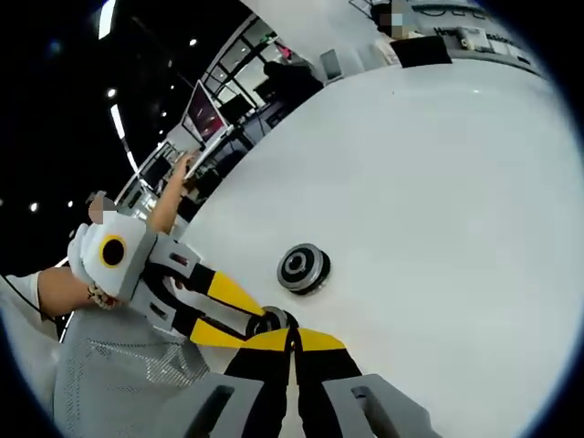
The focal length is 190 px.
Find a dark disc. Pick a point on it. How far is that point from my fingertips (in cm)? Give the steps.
Where the fingertips would meet: at (299, 320), depth ≈ 12.5 cm
Dark disc: at (303, 266), depth ≈ 14.7 cm
Forward = object depth - fingertip depth = 14.7 - 12.5 = 2.2 cm
Right of the fingertips ≈ 0.3 cm
Down from the fingertips ≈ -3.5 cm
Straight-line distance = √(forward² + right² + down²) = √(2.2² + 0.3² + (-3.5)²) = 4.1 cm
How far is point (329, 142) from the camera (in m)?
0.309
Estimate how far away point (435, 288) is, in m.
0.095
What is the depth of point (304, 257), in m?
0.151
